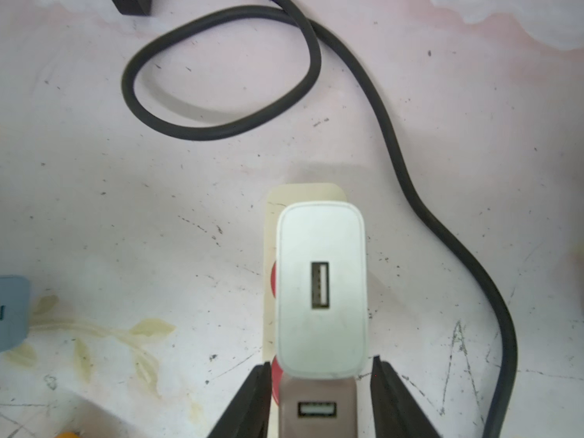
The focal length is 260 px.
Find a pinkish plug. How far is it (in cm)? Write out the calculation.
Location: (318, 437)
Edge pixels: (279, 421), (356, 421)
Size in the image = 356 - 279 = 77 px
Actual size ≈ 2.4 cm
Depth = focal length × actual size / size in the image = 260 × 2.4 / 77 = 8.1 cm
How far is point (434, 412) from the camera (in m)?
0.151
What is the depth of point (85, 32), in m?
0.195
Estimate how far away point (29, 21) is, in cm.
19.9
